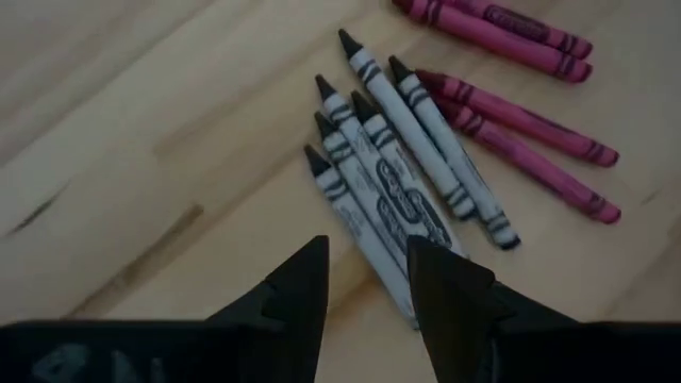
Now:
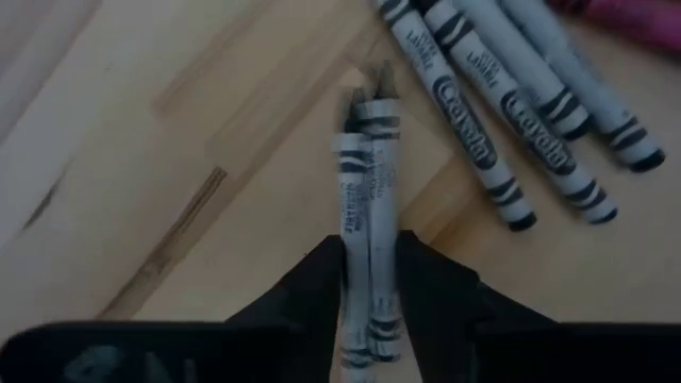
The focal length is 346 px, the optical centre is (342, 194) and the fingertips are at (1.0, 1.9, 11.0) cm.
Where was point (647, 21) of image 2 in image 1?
[512, 151]
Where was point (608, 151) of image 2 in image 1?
[487, 232]
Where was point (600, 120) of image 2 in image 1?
[481, 211]
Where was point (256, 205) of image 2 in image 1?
[222, 240]
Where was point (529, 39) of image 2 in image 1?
[437, 148]
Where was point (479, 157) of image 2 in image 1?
[392, 230]
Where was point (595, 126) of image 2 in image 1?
[479, 213]
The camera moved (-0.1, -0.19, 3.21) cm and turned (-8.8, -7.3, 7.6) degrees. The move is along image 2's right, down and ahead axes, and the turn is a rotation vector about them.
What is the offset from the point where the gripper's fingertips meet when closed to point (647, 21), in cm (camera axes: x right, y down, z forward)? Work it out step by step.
Same point in image 1: (512, 151)
Lens distortion: small
With the camera's turn undone = (512, 151) rotated by (8.8, 7.3, -7.6) degrees = (567, 62)
Shift in x = 567 - 647 = -80 px
Pixels from centre = 567 - 342 = 225 px
Depth = (focal length * move right - pixels from centre * move ahead) / shift = (346 * (-0.1) - 225 * 3.21) / (-80) = (-34.6 - 722.25) / (-80) = -756.85 / (-80) = 9.5 cm
Right of the camera = (x - centre x) * depth / focal length = (647 - 342) * 9.5 / 346 = 8.4 cm
Down from the camera = (y - centre y) * depth / focal length = (21 - 194) * 9.5 / 346 = -4.8 cm
Offset = (right, down, depth) - fingertips = (8.4, -4.8, 9.5) - (1.0, 1.9, 11.0) = (7.4, -6.7, -1.5) cm
Between the fingers? no
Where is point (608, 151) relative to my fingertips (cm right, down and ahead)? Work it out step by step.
Same point in image 1: (487, 232)
Lens distortion: small
With the camera's turn undone = (487, 232) rotated by (8.8, 7.3, -7.6) degrees = (542, 156)
Shift in x = 542 - 608 = -66 px
Pixels from centre = 542 - 342 = 200 px
Depth = (focal length * move right - pixels from centre * move ahead) / shift = (346 * (-0.1) - 200 * 3.21) / (-66) = (-34.6 - 642) / (-66) = -676.6 / (-66) = 10.3 cm
Right of the camera = (x - centre x) * depth / focal length = (608 - 342) * 10.3 / 346 = 7.9 cm
Down from the camera = (y - centre y) * depth / focal length = (151 - 194) * 10.3 / 346 = -1.3 cm
Offset = (right, down, depth) - fingertips = (7.9, -1.3, 10.3) - (1.0, 1.9, 11.0) = (6.9, -3.2, -0.7) cm
Between the fingers? no
